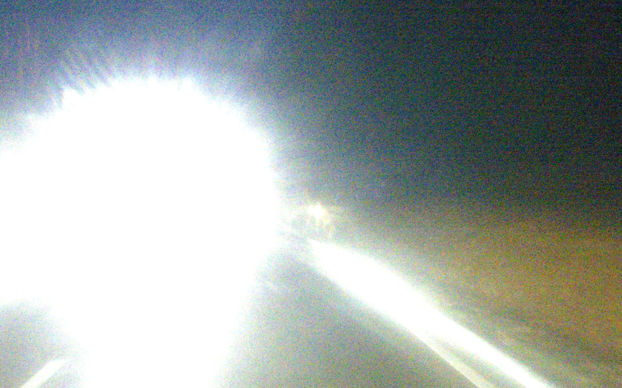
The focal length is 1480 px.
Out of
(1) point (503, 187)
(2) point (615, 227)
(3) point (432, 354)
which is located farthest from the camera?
(1) point (503, 187)

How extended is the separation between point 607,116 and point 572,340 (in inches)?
650

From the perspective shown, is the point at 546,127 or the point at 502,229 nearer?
the point at 502,229

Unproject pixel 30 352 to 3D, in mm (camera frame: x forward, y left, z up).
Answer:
(13319, 2537, -1434)

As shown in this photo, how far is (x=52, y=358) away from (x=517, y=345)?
4180 millimetres

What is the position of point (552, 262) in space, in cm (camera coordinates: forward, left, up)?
(1949, -318, -90)

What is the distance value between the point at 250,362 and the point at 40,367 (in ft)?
6.20

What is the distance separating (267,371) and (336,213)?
121ft

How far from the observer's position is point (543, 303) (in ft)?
57.1

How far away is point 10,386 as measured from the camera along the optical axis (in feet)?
36.2

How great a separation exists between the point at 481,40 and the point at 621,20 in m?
16.6

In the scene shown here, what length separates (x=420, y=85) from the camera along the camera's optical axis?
183 feet

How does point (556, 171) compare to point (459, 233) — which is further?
point (556, 171)

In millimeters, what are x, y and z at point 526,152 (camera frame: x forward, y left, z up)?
(31652, -4612, 892)

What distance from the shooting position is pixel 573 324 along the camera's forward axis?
15.2 meters

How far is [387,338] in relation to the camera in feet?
50.1

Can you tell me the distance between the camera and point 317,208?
4938 centimetres

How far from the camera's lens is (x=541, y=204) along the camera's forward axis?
26.7 metres

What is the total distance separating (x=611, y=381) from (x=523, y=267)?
9.66 meters

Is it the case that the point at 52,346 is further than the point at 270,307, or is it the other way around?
the point at 270,307

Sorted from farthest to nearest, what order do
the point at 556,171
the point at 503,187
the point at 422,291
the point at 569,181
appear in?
the point at 503,187, the point at 556,171, the point at 569,181, the point at 422,291

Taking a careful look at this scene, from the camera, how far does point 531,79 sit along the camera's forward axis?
34790 millimetres

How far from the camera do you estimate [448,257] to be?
26.8m
